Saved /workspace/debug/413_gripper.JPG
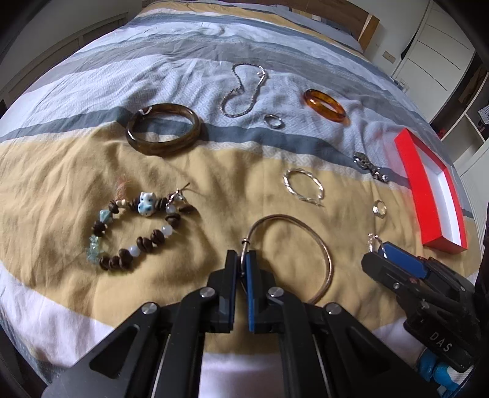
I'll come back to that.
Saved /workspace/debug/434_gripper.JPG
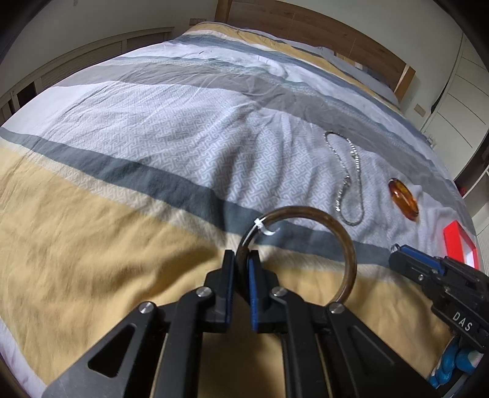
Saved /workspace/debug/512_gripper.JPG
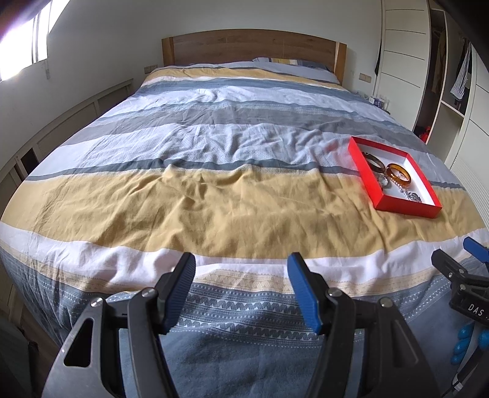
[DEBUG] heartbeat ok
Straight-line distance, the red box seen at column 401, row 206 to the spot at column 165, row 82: 1.49 meters.
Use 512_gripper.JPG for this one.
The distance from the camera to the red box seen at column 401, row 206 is 0.25 meters.
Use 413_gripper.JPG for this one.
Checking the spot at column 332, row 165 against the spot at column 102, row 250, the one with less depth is the spot at column 102, row 250.
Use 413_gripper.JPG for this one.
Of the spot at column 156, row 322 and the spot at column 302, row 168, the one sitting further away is the spot at column 302, row 168.
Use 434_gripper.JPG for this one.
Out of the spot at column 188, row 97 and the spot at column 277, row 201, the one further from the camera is the spot at column 188, row 97.
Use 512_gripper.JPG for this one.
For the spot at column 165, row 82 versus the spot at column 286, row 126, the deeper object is the spot at column 165, row 82.
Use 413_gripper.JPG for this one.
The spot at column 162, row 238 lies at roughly 0.12 meters from the camera.
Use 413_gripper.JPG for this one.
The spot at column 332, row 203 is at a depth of 0.15 meters.
